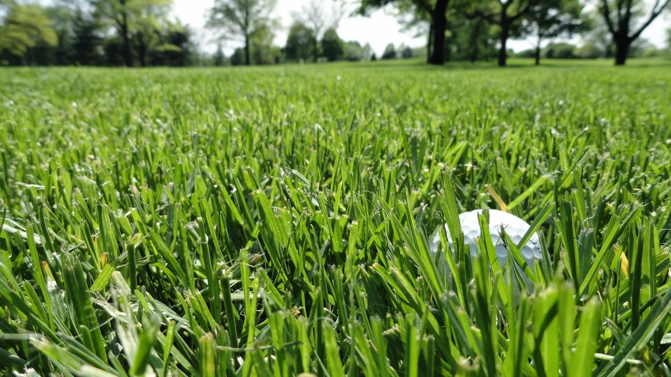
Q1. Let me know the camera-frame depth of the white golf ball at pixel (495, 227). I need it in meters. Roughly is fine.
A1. 0.19

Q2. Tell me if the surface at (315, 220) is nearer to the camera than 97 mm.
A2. no

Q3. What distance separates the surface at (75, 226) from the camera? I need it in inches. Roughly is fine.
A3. 7

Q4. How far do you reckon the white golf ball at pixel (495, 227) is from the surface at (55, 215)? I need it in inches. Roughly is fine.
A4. 7

